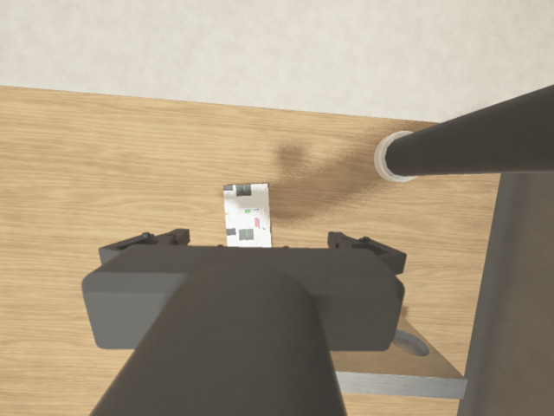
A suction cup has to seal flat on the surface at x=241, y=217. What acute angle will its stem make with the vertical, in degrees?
0 deg
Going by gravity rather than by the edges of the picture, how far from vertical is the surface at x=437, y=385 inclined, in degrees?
90 deg
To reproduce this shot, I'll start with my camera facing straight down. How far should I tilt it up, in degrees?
7 deg
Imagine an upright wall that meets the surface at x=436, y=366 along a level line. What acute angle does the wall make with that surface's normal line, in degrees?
90 deg
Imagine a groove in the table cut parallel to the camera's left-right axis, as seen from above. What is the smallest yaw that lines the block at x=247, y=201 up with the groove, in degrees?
87 deg
